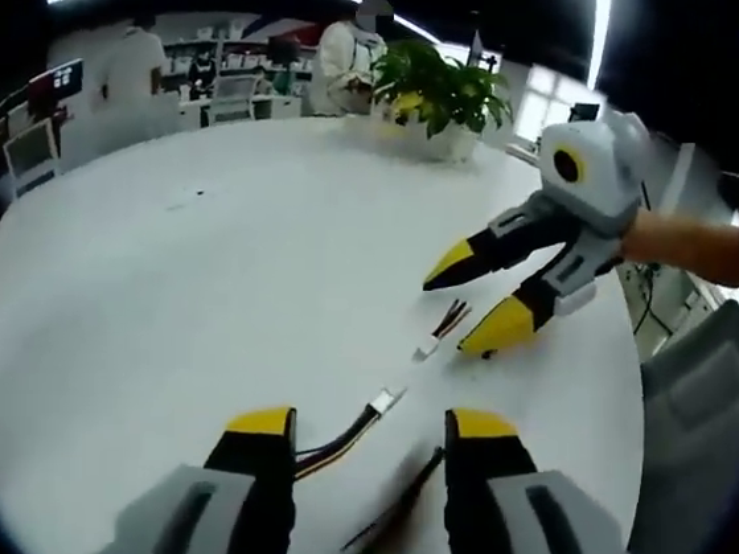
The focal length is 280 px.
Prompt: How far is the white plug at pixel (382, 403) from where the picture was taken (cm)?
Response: The white plug at pixel (382, 403) sits about 15.3 cm away.

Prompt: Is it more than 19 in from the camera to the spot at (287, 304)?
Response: No.

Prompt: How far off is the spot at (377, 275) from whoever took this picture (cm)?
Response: That's 25.0 cm.

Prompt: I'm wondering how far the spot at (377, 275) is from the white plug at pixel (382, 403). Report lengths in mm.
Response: Roughly 124 mm.

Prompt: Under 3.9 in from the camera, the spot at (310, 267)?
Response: No.

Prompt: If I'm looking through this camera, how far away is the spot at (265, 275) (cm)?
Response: 22.2 cm from the camera.

